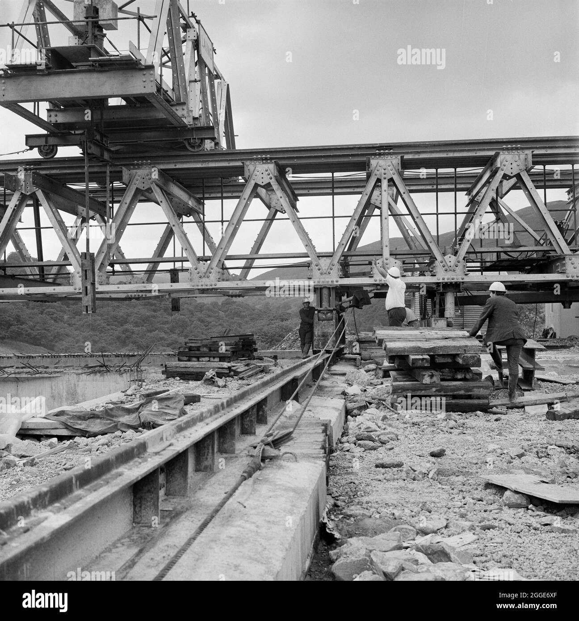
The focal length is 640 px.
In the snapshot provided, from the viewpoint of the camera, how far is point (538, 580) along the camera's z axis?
10.6 ft

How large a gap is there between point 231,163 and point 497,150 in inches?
243

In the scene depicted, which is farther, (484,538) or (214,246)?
(214,246)

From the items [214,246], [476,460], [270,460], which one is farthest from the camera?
[214,246]

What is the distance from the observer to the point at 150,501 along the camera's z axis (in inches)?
137

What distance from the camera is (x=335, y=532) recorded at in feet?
13.9

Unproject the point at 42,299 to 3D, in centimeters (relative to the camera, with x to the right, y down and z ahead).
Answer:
(-656, -30, 1688)

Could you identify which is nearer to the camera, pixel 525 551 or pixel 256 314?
pixel 525 551

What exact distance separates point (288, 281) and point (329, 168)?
3.02m

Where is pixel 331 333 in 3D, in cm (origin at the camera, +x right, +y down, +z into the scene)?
(98, 54, 1473)

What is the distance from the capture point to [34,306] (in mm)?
44375

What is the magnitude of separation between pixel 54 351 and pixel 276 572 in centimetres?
3866

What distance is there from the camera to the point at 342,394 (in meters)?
9.73

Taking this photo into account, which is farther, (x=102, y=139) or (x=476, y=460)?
(x=102, y=139)

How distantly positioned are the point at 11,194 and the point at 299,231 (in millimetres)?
9831

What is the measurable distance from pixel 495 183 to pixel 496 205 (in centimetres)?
83

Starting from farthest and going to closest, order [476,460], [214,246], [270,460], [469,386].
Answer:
[214,246], [469,386], [476,460], [270,460]

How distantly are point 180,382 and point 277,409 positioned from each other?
638 centimetres

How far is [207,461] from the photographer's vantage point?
466cm

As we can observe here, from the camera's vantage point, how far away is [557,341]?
20391 millimetres

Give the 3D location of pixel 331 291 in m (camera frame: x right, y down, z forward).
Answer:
(0.99, -0.46, 14.95)

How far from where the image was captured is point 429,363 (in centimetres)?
865

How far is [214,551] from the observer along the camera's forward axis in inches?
118
